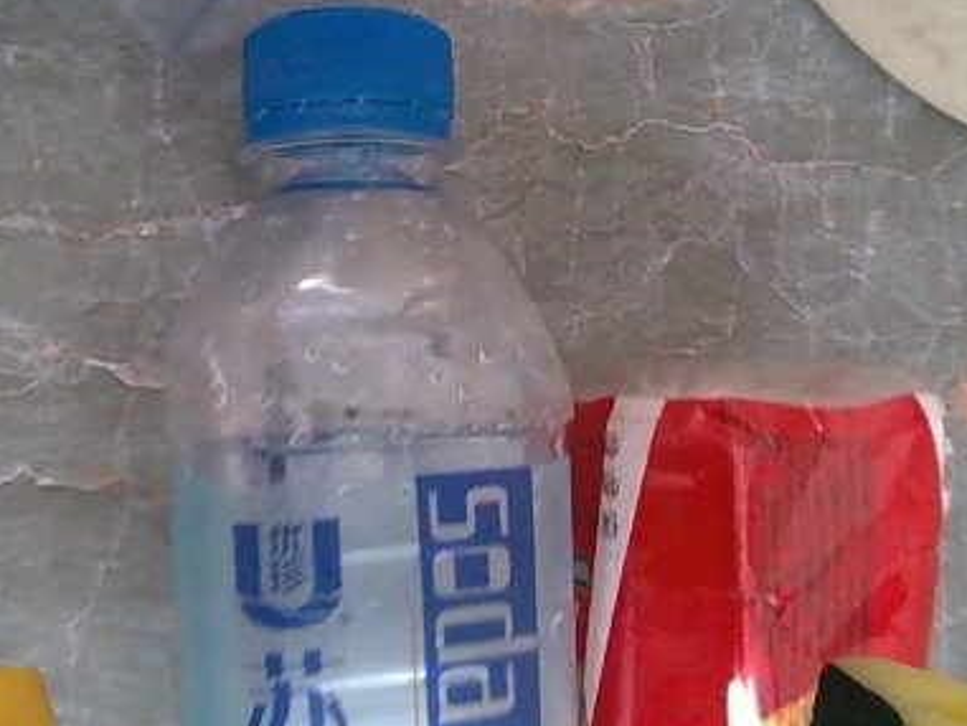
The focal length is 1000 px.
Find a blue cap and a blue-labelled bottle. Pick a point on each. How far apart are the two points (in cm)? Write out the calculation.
Blue cap: pixel (326, 69), depth ≈ 13.9 cm
Blue-labelled bottle: pixel (369, 394), depth ≈ 12.7 cm
Difference across the image ≈ 4.5 cm
Depth difference = 13.9 - 12.7 = 1.2 cm
Straight-line distance = √(difference across the image² + depth difference²) = √(4.5² + 1.2²) = 4.7 cm
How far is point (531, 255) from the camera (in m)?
0.19
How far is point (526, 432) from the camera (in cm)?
13.2
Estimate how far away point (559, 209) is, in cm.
19.2
